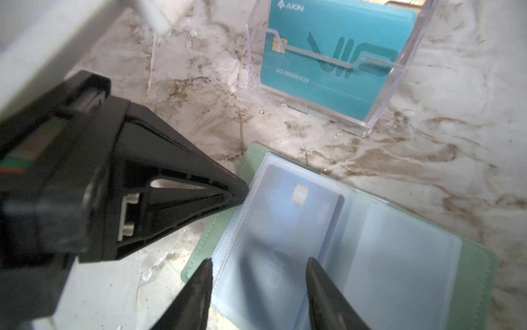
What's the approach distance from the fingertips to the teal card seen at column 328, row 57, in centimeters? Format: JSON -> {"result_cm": 6.6}
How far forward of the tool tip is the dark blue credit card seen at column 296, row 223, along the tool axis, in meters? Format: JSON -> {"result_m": 0.029}
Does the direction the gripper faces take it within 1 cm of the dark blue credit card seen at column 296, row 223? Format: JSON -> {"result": false}
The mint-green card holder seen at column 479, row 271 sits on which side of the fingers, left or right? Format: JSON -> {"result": "right"}
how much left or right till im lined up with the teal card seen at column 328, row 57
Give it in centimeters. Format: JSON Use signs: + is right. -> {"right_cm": 4.4}
